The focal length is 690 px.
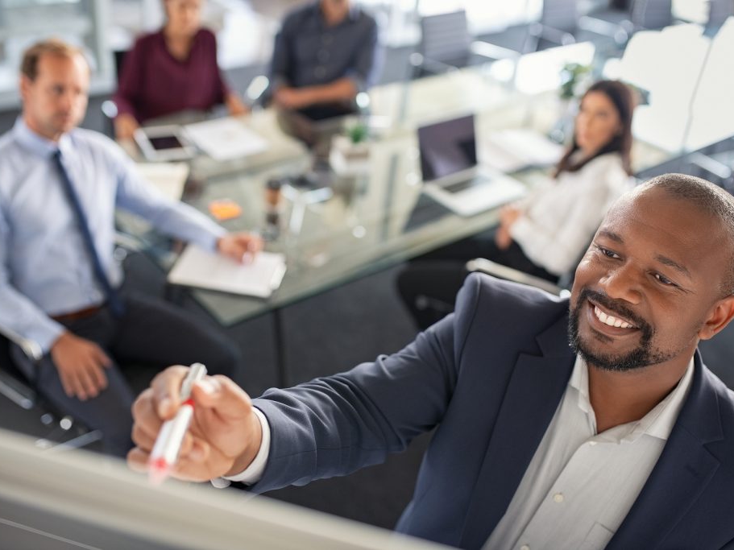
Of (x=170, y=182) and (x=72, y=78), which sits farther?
(x=170, y=182)

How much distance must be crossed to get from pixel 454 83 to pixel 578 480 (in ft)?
10.1

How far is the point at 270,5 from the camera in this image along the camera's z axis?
23.8 ft

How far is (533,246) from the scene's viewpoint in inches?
101

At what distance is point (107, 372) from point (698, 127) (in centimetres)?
170

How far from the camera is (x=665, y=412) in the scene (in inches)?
44.8

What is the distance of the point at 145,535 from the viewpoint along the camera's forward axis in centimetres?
34

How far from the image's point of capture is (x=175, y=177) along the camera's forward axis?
8.92 feet

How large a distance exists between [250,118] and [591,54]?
65.6 inches

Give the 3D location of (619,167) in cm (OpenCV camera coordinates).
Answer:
(83, -35, 226)

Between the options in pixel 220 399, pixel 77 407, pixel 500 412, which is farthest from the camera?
pixel 77 407

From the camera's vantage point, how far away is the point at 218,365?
7.62 feet

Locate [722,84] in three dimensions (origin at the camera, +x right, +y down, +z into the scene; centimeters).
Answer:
(61, -33, 119)

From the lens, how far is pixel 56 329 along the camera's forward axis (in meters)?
2.04

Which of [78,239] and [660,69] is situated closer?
[660,69]

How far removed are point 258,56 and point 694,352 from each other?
5364 millimetres

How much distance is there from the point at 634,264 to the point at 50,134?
179 centimetres

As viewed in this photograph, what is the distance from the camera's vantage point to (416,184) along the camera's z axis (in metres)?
2.93

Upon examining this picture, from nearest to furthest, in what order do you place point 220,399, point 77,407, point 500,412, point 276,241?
point 220,399 < point 500,412 < point 77,407 < point 276,241

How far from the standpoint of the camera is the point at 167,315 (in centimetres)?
232

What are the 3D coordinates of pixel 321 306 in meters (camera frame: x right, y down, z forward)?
(-0.23, 0.15, 3.39)

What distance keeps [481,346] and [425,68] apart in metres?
3.54

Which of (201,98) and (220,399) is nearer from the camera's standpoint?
(220,399)
